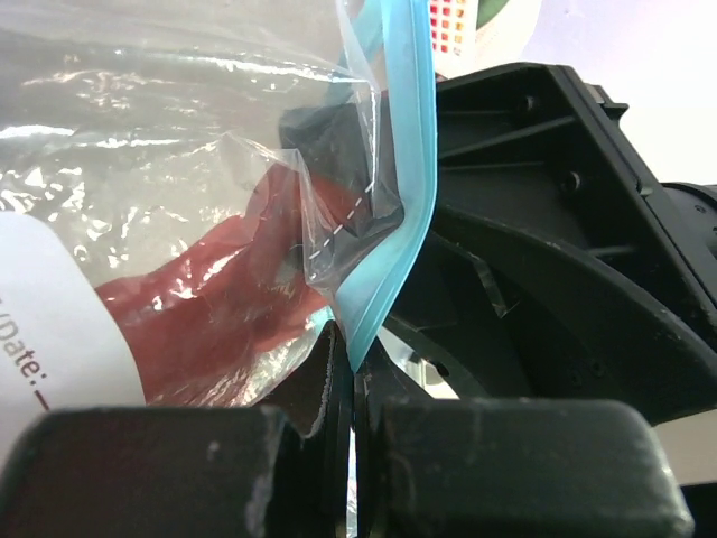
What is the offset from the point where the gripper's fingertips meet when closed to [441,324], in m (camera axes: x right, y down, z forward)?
(0.032, 0.000, 0.005)

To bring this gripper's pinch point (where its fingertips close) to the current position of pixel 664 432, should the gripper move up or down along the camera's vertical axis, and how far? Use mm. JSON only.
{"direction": "down", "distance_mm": 18}

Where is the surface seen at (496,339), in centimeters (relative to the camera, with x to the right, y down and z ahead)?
(4.9, 2.4, 15.8)

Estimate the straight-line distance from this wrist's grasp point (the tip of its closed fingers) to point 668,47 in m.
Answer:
0.652

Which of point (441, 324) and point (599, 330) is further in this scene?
point (441, 324)

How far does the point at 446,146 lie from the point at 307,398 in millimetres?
82

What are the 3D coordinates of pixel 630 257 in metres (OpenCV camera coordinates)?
(0.066, -0.003, 0.106)

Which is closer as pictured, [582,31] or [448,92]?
[448,92]

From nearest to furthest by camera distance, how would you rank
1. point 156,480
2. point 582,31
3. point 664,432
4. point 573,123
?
1. point 156,480
2. point 664,432
3. point 573,123
4. point 582,31

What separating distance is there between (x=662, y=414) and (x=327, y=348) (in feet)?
0.256

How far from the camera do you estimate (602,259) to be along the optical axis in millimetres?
105

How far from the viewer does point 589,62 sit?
620mm

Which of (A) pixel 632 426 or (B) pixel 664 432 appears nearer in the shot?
(A) pixel 632 426

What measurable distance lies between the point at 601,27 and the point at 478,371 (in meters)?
0.633

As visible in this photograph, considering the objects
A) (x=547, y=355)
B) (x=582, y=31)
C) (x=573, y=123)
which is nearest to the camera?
(x=573, y=123)

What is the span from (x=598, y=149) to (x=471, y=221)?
39 mm

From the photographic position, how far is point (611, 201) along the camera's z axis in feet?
0.363

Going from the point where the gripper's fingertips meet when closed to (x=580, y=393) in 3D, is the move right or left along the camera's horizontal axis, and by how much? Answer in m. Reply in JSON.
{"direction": "right", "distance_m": 0.071}

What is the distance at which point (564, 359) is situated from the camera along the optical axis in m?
0.138

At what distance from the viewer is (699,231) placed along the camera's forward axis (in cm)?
13.3

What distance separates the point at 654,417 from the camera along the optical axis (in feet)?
0.323

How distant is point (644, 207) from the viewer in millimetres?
104

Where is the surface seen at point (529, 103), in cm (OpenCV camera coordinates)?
(5.2, -5.1, 13.4)

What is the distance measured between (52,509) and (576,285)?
0.104 m

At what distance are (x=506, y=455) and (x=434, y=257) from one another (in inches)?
5.42

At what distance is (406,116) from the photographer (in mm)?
116

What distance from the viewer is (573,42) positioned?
61.5 cm
